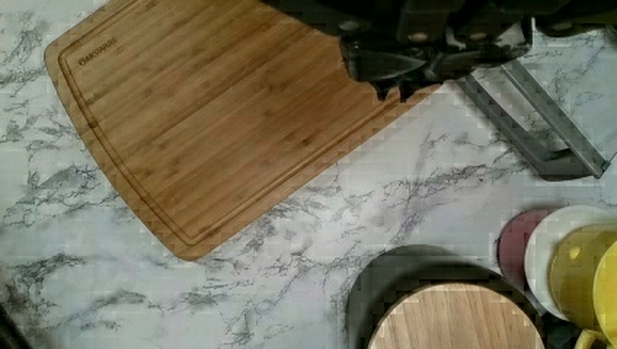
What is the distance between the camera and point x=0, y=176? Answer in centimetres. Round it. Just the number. 51
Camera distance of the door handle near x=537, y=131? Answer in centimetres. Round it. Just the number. 52
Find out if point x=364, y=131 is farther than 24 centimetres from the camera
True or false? True
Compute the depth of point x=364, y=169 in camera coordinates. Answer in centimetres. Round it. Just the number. 51
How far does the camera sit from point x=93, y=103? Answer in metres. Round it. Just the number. 0.50
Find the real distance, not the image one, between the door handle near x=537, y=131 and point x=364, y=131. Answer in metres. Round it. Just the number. 0.20
